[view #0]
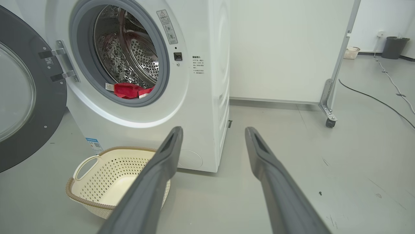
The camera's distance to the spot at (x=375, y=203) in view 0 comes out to 51.9 centimeters.
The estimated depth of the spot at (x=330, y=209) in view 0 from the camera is 52.1 centimeters.
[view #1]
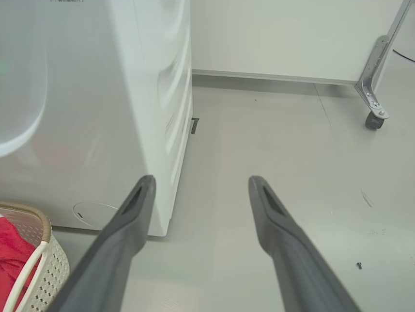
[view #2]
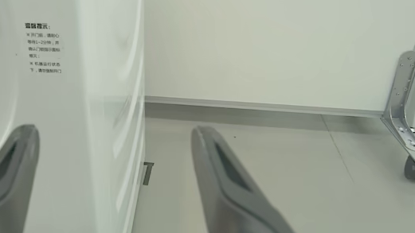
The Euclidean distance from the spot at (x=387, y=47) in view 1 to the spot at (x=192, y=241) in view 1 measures 84.5 centimeters.
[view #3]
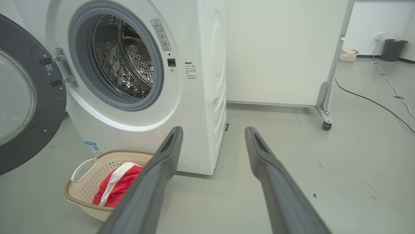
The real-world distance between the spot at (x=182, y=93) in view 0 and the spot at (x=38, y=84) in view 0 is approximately 42.6 centimeters.
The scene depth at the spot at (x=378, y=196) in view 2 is 92.0 centimeters.
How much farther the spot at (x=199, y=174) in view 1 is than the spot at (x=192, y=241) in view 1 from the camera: 14.2 centimeters.
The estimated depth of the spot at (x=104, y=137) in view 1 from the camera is 28.9 centimeters.
